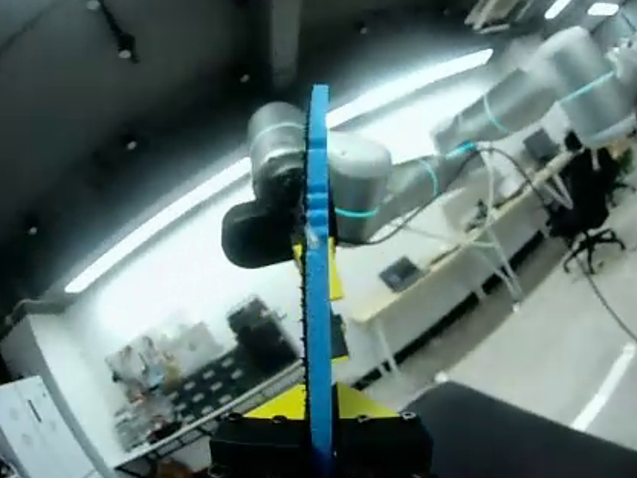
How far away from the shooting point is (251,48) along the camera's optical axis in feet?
8.483

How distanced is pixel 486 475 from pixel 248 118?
10.758 feet

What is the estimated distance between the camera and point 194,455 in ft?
8.763

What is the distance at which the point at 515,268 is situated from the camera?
11.023 ft

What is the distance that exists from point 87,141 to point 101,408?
2730mm

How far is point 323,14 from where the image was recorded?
265.3cm

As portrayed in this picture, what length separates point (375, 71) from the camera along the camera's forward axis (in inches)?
129.42

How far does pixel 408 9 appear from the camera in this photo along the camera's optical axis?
3161 millimetres

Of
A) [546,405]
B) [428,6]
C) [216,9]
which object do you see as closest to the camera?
[546,405]

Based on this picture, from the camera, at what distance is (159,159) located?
290.9 cm

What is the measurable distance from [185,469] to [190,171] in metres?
3.058

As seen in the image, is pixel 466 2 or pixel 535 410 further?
pixel 466 2

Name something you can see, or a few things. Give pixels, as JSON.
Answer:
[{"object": "insole", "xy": [318, 268]}]

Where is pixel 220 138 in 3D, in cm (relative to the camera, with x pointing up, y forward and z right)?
(101.3, 300.6, -96.9)

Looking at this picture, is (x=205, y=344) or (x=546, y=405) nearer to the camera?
(x=546, y=405)

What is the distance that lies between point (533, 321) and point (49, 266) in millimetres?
4677

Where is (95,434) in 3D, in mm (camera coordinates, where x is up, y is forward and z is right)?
(-1887, 2194, -2257)

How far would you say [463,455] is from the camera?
1.582 ft
